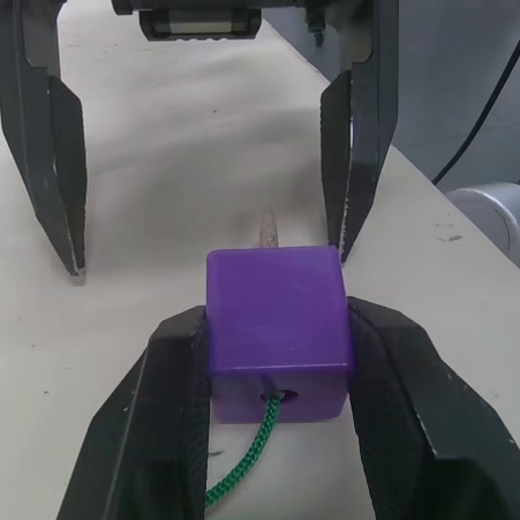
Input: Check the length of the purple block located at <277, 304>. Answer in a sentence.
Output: I make the purple block located at <277, 304> about 3.8 cm.
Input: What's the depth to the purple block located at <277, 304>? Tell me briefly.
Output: Somewhere near 9.0 cm.
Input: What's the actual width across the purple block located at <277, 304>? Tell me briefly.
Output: Something like 2.7 cm.
